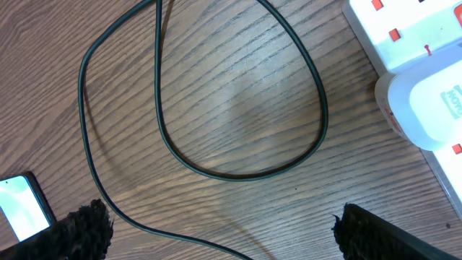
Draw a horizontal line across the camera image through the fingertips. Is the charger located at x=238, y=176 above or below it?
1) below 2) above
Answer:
2
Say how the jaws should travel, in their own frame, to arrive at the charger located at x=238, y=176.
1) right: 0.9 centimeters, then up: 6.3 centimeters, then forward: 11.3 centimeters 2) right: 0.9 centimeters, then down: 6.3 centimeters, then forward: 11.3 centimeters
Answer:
2
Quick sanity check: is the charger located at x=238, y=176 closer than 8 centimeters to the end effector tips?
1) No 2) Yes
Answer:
1
